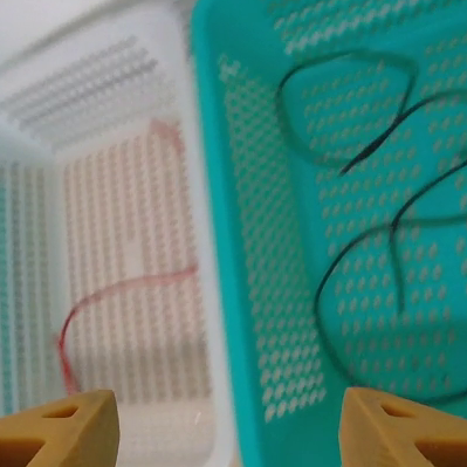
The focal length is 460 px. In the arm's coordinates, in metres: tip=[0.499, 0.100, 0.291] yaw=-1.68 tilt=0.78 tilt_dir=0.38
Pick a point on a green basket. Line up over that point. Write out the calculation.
Green basket: at (208, 142)
Spot straight below the gripper: (392, 358)
Gap right in the picture ≈ -0.094 m
Gap up in the picture ≈ 0.143 m
Picture right, in the arm's axes = (cos(yaw), sin(yaw)) = (cos(-1.68), sin(-1.68)) = (-0.109, -0.994)
Picture up, in the arm's axes = (-sin(yaw), cos(yaw)) = (0.994, -0.109)
Move = gap right × picture right + gap up × picture up = -0.094 × (-0.109, -0.994) + 0.143 × (0.994, -0.109) = (0.152, 0.078) m
Goal = tip + move = (0.499, 0.100) + (0.152, 0.078) = (0.651, 0.178) m
Distance to move = √(0.152² + 0.078²) = 0.171 m
Lined up to begin with (within 0.02 m)? 0.171 ≥ 0.02, so no
